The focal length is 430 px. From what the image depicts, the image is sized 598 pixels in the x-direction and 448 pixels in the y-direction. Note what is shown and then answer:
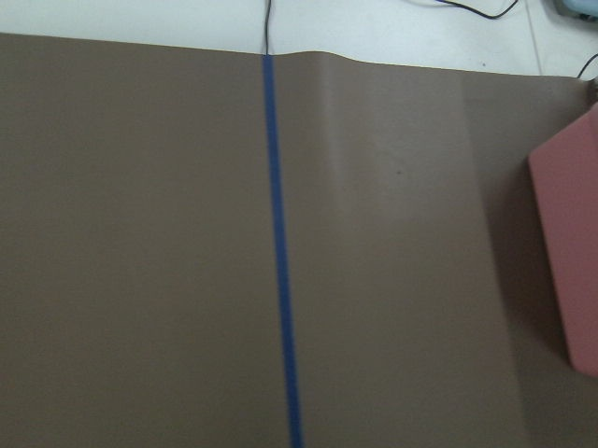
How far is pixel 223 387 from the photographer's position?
342mm

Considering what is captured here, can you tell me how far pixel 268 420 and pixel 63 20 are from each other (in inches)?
18.24

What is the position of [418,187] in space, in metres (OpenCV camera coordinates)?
(0.113, -0.038, 0.415)

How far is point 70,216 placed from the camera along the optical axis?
348 millimetres

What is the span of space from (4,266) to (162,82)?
198 mm

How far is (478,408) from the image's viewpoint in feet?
1.238

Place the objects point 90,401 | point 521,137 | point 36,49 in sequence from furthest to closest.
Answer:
point 521,137, point 36,49, point 90,401

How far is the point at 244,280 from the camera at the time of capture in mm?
363

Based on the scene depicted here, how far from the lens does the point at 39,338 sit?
0.324m

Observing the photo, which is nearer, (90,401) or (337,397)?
(90,401)

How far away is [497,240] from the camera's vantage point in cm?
41.9

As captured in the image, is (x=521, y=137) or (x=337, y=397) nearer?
(x=337, y=397)

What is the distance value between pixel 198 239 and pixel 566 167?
1.093 ft

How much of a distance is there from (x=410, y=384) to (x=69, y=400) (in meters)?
0.269

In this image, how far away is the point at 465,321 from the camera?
1.291 ft

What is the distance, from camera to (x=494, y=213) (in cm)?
42.5

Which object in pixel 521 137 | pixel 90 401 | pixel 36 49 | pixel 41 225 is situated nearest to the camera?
pixel 90 401

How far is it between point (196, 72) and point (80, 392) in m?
0.283

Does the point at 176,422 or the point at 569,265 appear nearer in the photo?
the point at 176,422

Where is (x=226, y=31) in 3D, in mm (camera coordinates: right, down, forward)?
(-88, -236, 524)

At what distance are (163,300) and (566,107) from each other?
0.457 m

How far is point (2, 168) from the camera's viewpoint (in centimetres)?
34.6

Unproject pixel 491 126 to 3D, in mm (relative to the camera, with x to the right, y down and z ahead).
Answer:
(197, -103, 447)
